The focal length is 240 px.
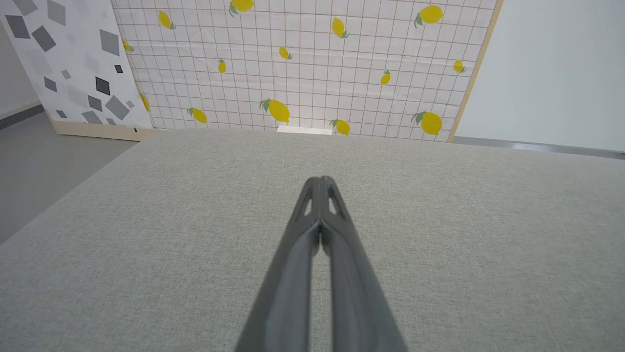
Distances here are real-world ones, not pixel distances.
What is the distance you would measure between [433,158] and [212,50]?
0.804 m

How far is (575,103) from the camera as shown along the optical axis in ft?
3.124

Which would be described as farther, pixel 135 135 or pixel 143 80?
pixel 135 135

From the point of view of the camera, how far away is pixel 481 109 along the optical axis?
1.014 m

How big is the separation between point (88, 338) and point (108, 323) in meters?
0.014

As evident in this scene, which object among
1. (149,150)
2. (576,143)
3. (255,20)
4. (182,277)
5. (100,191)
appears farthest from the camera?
(576,143)

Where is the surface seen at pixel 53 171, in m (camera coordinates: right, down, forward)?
(-1.021, 0.021, 0.902)

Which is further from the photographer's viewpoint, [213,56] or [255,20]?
[213,56]

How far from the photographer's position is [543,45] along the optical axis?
2.809 feet

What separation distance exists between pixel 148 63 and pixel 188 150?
73.6 centimetres

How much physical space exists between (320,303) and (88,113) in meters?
1.344

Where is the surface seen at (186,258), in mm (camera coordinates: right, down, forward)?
(-112, 83, 212)

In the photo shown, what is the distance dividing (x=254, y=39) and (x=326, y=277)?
0.815 m

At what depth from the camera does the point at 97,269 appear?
0.666ft

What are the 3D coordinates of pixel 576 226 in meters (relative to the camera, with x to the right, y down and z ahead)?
(0.298, 0.067, 0.252)

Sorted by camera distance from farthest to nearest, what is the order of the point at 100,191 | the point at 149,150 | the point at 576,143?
the point at 576,143 → the point at 149,150 → the point at 100,191

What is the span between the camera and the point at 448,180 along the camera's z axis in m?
0.316

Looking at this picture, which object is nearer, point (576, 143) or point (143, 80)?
point (143, 80)

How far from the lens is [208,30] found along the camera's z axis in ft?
2.596

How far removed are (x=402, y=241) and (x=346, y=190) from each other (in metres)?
0.087

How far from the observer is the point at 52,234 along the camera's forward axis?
0.779ft

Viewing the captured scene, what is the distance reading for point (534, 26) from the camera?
32.56 inches

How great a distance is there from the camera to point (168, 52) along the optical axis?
33.16 inches
